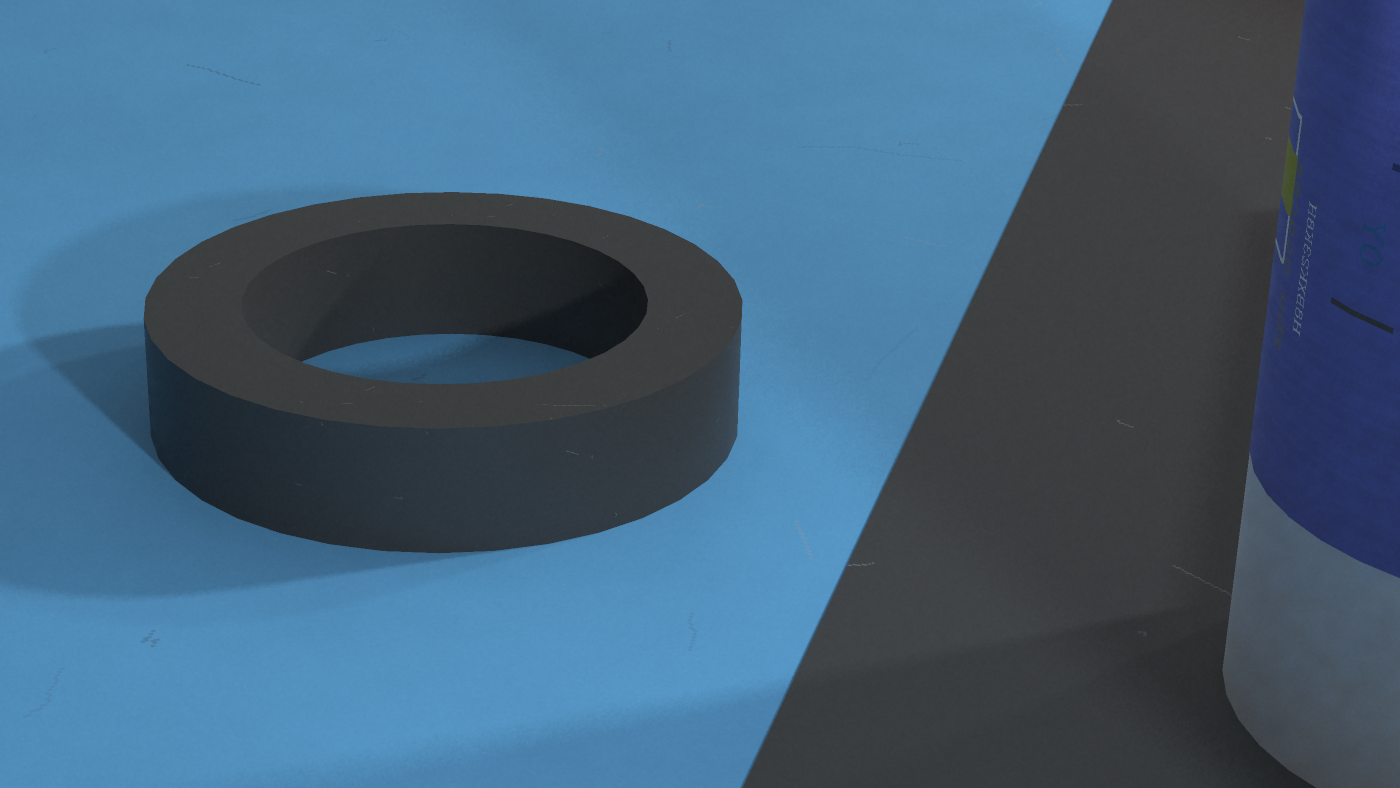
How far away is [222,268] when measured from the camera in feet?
1.75

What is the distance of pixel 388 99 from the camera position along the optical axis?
69.7 centimetres

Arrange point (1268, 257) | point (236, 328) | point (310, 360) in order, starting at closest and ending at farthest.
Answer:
point (236, 328) → point (310, 360) → point (1268, 257)

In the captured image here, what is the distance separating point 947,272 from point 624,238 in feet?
0.28

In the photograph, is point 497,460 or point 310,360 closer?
point 497,460

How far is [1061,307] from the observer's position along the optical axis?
0.59 m

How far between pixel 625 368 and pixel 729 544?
3.7 cm

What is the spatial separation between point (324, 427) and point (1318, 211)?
0.17 metres

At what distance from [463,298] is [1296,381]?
0.21 m

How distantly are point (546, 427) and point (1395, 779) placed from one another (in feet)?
0.50

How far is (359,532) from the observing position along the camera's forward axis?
0.48 meters

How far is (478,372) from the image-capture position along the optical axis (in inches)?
21.70

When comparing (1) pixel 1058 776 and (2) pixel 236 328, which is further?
(2) pixel 236 328

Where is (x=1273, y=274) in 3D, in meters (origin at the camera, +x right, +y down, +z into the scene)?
(0.087, -0.018, 0.422)

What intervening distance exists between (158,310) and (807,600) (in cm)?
13.6

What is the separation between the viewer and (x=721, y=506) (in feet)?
1.65

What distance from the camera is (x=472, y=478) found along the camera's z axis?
18.81 inches

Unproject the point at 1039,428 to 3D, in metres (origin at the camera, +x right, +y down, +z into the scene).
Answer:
(0.065, 0.007, 0.534)

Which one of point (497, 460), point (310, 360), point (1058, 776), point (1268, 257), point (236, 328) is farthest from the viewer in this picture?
point (1268, 257)

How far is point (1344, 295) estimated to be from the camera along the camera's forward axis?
395mm

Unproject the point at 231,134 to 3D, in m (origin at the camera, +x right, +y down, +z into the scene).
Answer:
(-0.113, -0.062, 0.671)

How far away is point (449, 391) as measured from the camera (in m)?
0.49
